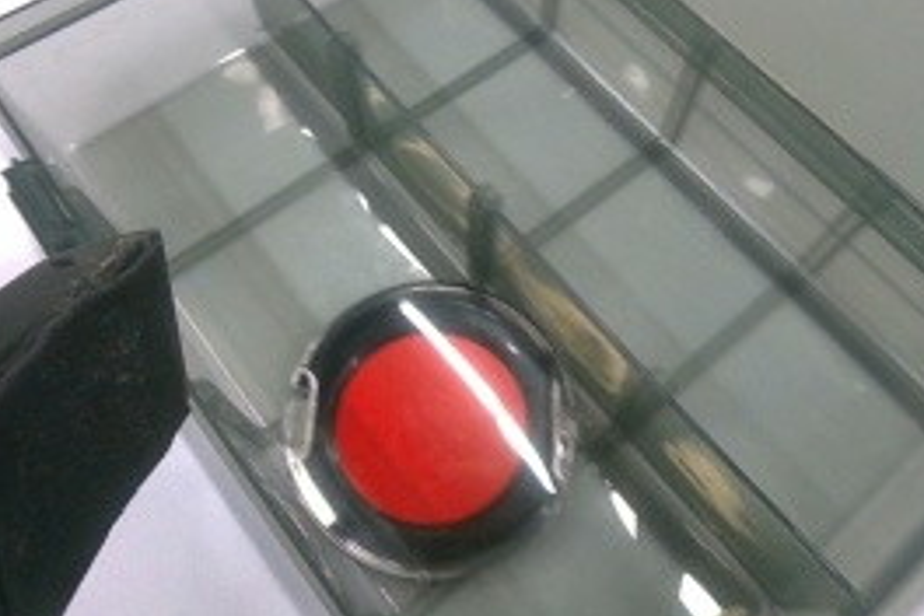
Query: For a two-finger grasp, how wide is the round red button near (428, 456)? Tell me briefly.
Result: Just about 34 mm.
